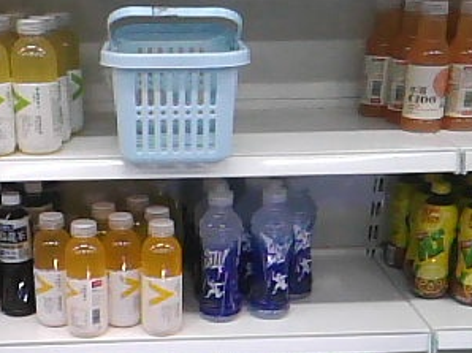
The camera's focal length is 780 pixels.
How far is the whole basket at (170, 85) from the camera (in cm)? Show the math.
Actual size ≈ 16.5 cm
Endpoints: (111, 85), (236, 85)
Size in the image = 236 − 111 = 125 px
Depth = focal length × actual size / size in the image = 780 × 16.5 / 125 = 103.0 cm
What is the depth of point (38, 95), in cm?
109.5
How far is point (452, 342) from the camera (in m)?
1.263
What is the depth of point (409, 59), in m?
1.232
